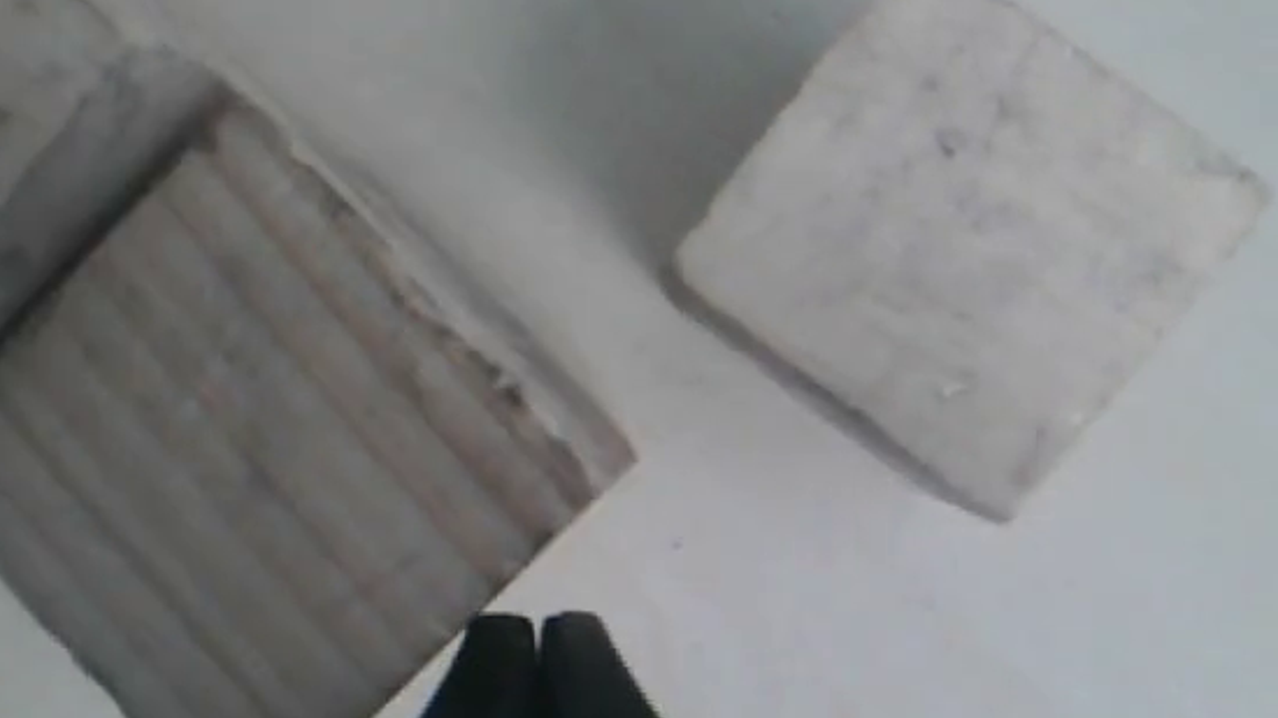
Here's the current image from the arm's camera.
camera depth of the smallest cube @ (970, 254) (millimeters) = 107
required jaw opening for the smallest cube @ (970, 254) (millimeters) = 40
